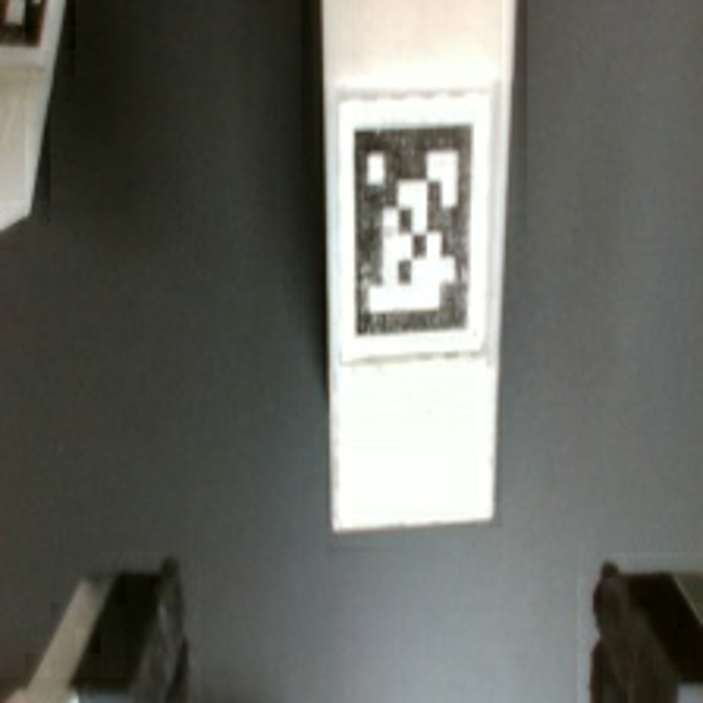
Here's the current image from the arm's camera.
(1) distance camera the leg at (415, 268)
Use millimetres. Leave out the unit. (Use 'absent' if it's out of view.)
Solution: 86
